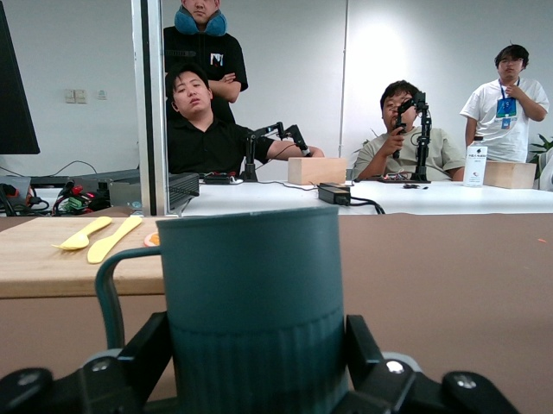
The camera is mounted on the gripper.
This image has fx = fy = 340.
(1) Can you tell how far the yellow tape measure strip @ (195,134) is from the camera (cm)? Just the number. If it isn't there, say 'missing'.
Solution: missing
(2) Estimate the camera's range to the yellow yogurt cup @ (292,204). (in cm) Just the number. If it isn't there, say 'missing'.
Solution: missing
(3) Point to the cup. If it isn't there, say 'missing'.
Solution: (251,293)
